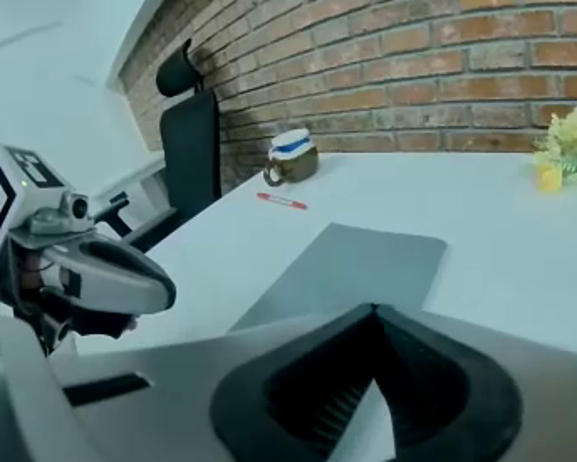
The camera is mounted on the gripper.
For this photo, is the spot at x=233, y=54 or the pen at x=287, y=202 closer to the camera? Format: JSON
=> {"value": "pen at x=287, y=202"}
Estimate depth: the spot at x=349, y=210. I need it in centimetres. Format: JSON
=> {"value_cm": 35.8}
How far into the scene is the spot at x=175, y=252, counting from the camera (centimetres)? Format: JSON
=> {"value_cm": 46.0}
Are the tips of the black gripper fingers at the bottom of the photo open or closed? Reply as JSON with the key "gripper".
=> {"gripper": "closed"}
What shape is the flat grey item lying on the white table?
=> The flat grey item is rectangular.
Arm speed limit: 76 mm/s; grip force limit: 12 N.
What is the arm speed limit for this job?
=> 76 mm/s
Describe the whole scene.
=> A white table stands by a brick wall, with a flat grey item, a red pen or marker, a brown mug with something white and blue in it, and some yellow flowers on it. A black office chair is beside the table, and part of a robotic device is visible on the left. Black gripper fingers are in the foreground.
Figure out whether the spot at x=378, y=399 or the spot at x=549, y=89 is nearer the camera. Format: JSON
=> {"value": "spot at x=378, y=399"}
